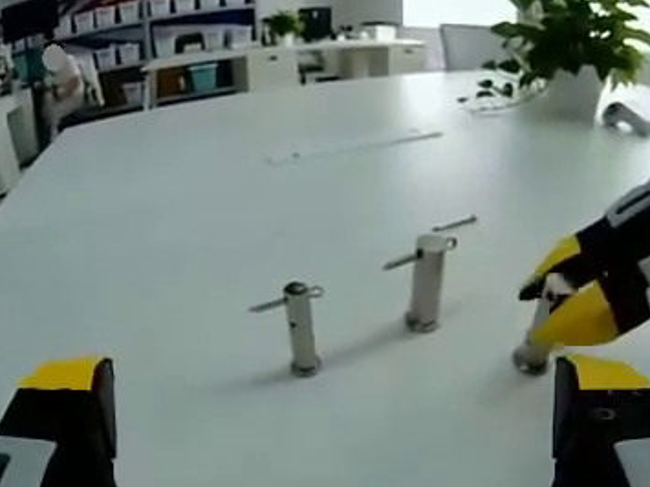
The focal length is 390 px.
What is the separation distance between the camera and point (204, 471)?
166 millimetres

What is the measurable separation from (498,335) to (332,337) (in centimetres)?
11.1

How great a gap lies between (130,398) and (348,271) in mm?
189

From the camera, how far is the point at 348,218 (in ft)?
1.269

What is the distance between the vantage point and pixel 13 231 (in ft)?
1.239

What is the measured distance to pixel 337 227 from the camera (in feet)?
1.217

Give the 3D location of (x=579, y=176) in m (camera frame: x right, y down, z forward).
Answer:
(0.355, -0.082, 0.453)

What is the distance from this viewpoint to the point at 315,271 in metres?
0.313

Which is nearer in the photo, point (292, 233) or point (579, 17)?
point (292, 233)

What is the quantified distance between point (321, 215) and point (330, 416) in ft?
0.764

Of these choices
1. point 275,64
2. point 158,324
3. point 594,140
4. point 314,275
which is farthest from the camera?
point 275,64

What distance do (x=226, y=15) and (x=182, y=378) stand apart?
17.446 feet

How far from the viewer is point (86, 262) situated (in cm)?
32.5

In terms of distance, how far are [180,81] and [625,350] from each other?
16.498 feet

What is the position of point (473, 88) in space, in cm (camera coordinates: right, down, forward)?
(43.8, -44.2, 101.3)

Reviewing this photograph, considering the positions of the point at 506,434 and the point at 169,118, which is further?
the point at 169,118

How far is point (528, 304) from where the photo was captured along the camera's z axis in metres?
0.259

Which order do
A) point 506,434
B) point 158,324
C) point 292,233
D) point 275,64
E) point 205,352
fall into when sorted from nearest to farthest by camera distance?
point 506,434
point 205,352
point 158,324
point 292,233
point 275,64

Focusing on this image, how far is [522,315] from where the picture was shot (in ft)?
0.820

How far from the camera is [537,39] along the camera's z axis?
26.30 inches

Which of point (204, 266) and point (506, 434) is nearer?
point (506, 434)

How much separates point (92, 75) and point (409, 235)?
4539 mm

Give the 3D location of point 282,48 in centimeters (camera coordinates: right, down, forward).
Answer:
(-32.6, -148.3, 269.5)
